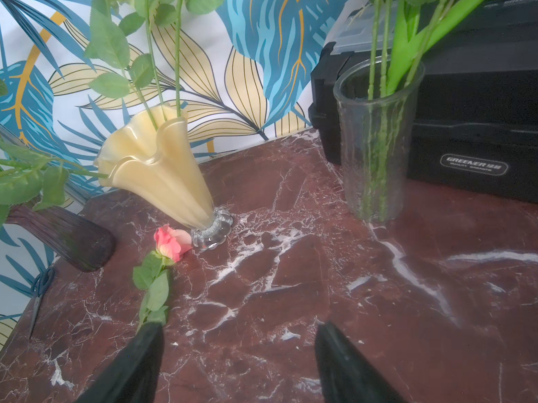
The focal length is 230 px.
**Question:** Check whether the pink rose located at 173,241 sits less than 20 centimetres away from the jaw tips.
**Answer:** No.

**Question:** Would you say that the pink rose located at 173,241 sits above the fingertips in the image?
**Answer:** Yes.

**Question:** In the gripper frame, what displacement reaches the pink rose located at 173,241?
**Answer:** Left by 12.3 centimetres, down by 16.8 centimetres and forward by 29.4 centimetres.

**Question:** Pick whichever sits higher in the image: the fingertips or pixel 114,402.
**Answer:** The fingertips.

